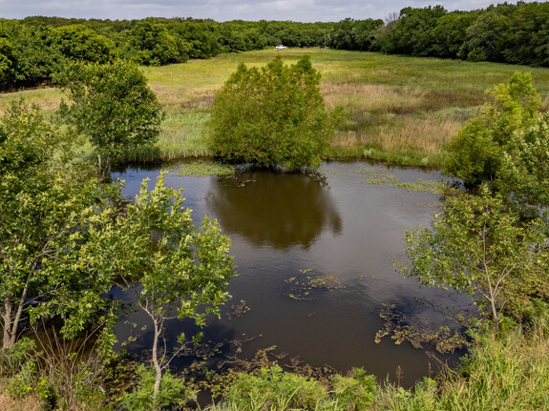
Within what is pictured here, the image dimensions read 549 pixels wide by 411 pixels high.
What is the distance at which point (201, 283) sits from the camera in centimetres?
1048

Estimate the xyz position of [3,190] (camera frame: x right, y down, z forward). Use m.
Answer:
(-6.97, -0.41, 11.24)

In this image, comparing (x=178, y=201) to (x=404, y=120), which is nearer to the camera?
(x=178, y=201)

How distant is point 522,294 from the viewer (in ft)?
49.3

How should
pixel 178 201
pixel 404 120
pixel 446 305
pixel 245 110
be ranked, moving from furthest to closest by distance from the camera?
pixel 404 120, pixel 245 110, pixel 446 305, pixel 178 201

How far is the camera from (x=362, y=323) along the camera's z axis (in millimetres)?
14830

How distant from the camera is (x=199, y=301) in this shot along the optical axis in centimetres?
1003

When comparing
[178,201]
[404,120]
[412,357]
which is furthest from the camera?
[404,120]

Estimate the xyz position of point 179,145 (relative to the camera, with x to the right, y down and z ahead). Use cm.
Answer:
(-768, -498, 3442)

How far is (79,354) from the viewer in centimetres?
1390

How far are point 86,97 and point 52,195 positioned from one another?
16.3m

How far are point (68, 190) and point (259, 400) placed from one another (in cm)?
754

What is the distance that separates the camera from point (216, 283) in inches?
411

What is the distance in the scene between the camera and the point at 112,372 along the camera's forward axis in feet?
42.2

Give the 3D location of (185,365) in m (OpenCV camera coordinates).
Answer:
(-2.74, 5.00, 13.36)

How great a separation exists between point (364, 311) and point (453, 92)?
151 ft

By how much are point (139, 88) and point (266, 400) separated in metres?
21.7

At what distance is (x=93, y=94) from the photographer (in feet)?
81.9

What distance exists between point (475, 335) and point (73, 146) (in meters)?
33.4

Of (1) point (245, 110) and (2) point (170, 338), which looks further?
(1) point (245, 110)

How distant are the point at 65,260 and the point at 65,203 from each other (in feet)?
4.98

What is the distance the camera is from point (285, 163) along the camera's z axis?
2949cm

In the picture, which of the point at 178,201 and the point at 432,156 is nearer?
the point at 178,201
